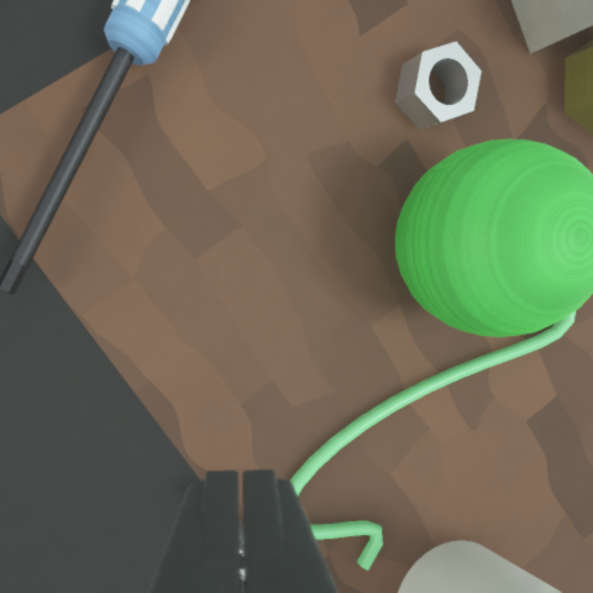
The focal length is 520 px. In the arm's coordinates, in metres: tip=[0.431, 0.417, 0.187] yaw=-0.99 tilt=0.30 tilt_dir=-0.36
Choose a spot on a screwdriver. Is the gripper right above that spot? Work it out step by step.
Screwdriver: at (131, 43)
Going straight down, the gripper lands at: (165, 357)
Error right in the image: about -0.009 m
Error up in the image: about 0.101 m
Image right, in the arm's axes = (cos(yaw), sin(yaw)) = (cos(-0.99), sin(-0.99)) = (0.549, -0.836)
Image up, in the arm's axes = (-sin(yaw), cos(yaw)) = (0.836, 0.549)
Move = error right * image right + error up * image up = -0.009 * (0.549, -0.836) + 0.101 * (0.836, 0.549) = (0.079, 0.063) m
Goal = tip + move = (0.431, 0.417) + (0.079, 0.063) = (0.510, 0.480) m
Length of the move = sqrt(0.079^2 + 0.063^2) = 0.101 m
Lined up (within 0.02 m)? 0.101 >= 0.02, so no
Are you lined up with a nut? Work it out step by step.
Nut: at (454, 82)
Going straight down, the gripper lands at: (165, 357)
Error right in the image: about 0.114 m
Error up in the image: about 0.101 m
Image right, in the arm's axes = (cos(yaw), sin(yaw)) = (cos(-0.99), sin(-0.99)) = (0.549, -0.836)
Image up, in the arm's axes = (-sin(yaw), cos(yaw)) = (0.836, 0.549)
Move = error right * image right + error up * image up = 0.114 * (0.549, -0.836) + 0.101 * (0.836, 0.549) = (0.147, -0.040) m
Goal = tip + move = (0.431, 0.417) + (0.147, -0.040) = (0.578, 0.377) m
Length of the move = sqrt(0.147^2 + (-0.040)^2) = 0.152 m
Lined up (within 0.02 m)? 0.152 >= 0.02, so no
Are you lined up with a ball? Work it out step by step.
Ball: at (504, 237)
Going straight down, the gripper lands at: (165, 357)
Error right in the image: about 0.091 m
Error up in the image: about 0.041 m
Image right, in the arm's axes = (cos(yaw), sin(yaw)) = (cos(-0.99), sin(-0.99)) = (0.549, -0.836)
Image up, in the arm's axes = (-sin(yaw), cos(yaw)) = (0.836, 0.549)
Move = error right * image right + error up * image up = 0.091 * (0.549, -0.836) + 0.041 * (0.836, 0.549) = (0.084, -0.054) m
Goal = tip + move = (0.431, 0.417) + (0.084, -0.054) = (0.515, 0.363) m
Length of the move = sqrt(0.084^2 + (-0.054)^2) = 0.100 m
Lined up (within 0.02 m)? 0.100 >= 0.02, so no
